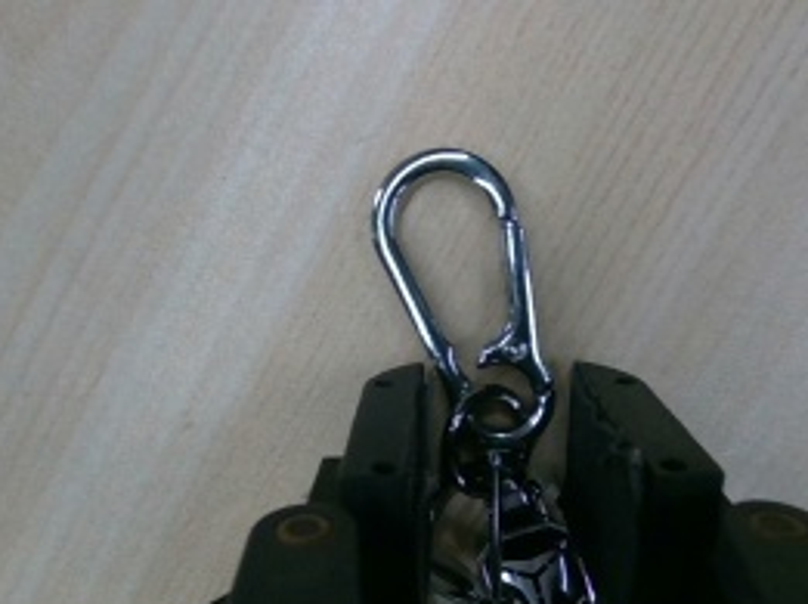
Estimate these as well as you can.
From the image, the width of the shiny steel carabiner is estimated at 0.019 m.
